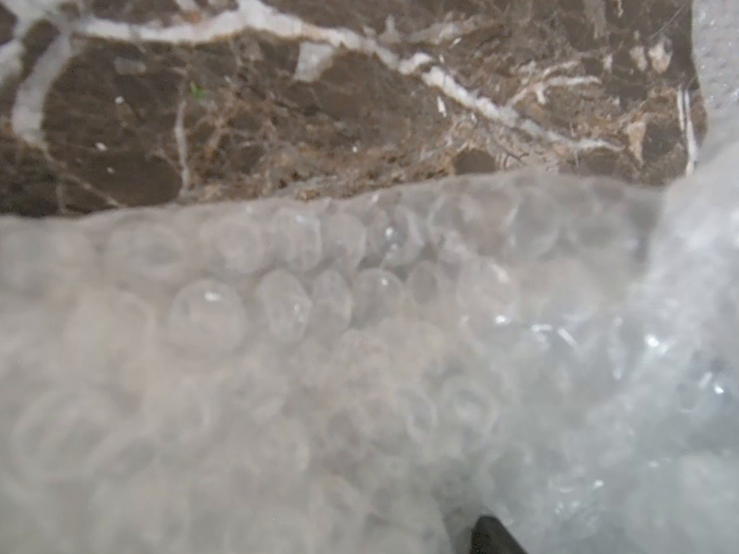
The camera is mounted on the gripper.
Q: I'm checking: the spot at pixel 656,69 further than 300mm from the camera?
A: No
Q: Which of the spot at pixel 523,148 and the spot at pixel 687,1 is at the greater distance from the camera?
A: The spot at pixel 687,1
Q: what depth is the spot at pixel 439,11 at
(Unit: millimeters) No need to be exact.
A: 135mm
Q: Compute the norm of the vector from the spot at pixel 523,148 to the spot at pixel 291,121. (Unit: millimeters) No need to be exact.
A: 82mm
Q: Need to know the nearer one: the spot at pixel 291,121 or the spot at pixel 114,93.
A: The spot at pixel 114,93
